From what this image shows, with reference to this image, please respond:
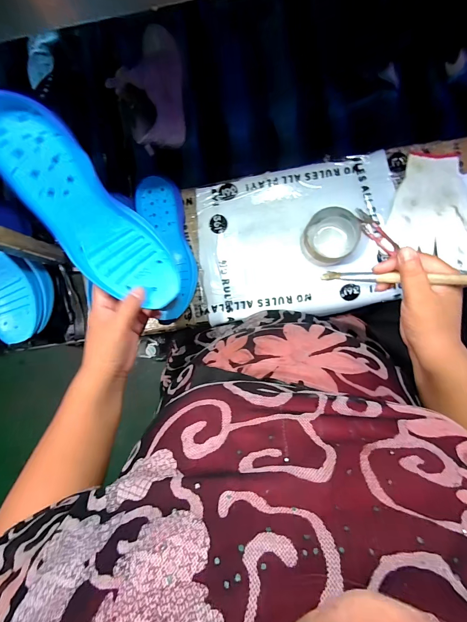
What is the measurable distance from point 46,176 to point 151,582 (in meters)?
0.340

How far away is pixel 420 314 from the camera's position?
304 millimetres

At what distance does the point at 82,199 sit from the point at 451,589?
41.4 centimetres

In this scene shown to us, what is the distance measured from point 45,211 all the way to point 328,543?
35.8 cm

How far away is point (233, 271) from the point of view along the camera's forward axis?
523 mm

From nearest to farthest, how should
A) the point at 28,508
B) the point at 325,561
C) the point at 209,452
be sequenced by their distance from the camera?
the point at 325,561, the point at 209,452, the point at 28,508

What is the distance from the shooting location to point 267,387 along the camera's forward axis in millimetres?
266

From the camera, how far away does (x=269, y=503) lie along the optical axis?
0.181 meters

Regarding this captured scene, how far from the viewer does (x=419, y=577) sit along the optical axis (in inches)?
6.36

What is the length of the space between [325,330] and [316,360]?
0.228ft

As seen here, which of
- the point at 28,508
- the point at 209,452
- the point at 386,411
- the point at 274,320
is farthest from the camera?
the point at 274,320

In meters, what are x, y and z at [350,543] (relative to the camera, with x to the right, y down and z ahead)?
(0.063, 0.124, 0.161)

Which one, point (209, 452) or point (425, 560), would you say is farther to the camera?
point (209, 452)

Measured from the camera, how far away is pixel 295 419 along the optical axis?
0.753 ft

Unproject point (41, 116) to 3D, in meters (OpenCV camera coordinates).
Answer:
(-0.181, -0.184, 0.284)

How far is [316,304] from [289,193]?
196 millimetres

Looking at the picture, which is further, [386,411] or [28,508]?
[28,508]

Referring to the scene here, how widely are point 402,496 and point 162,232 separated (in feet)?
1.547

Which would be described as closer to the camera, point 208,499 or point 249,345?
point 208,499

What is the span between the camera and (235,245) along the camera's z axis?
521 millimetres

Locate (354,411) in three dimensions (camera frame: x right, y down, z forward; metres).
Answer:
(0.100, 0.083, 0.249)

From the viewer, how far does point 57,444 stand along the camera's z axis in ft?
1.129

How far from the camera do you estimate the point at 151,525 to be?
0.169 m
